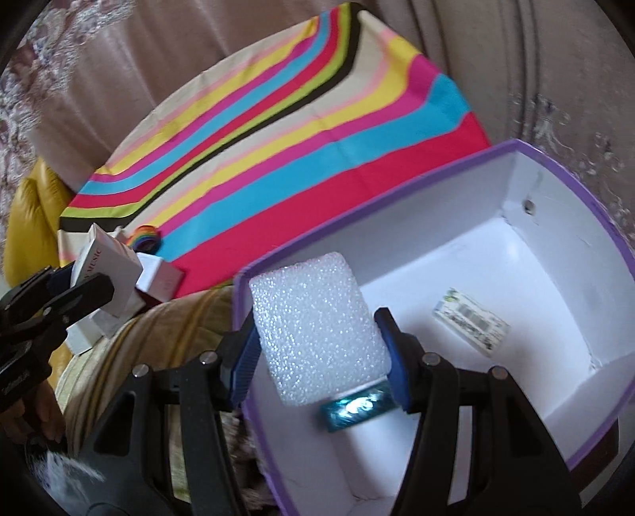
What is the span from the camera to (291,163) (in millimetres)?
281

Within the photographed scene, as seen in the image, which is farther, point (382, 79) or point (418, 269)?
point (382, 79)

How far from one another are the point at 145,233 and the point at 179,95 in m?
0.479

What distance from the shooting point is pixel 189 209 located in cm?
32.5

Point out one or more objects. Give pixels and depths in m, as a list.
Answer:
- small printed card (470, 324): 0.183 m
- foam block (317, 326): 0.092 m
- teal packet (357, 410): 0.177 m

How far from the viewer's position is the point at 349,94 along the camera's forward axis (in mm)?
331

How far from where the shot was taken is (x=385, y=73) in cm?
28.0

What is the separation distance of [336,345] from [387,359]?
0.021m

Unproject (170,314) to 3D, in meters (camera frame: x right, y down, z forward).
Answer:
(-0.128, 0.057, 0.173)

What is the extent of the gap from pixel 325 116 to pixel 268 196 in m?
0.166

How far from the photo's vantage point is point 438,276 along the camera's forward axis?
24.4 cm

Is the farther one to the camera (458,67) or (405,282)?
(458,67)

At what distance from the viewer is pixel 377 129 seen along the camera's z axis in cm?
25.8

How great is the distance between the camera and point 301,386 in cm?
8.0

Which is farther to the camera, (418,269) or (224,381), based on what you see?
(418,269)

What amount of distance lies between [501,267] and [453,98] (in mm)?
199

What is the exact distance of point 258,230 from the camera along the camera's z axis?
234 millimetres

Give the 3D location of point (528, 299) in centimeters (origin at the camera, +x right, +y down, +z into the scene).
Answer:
(22.1, 5.6, 18.6)
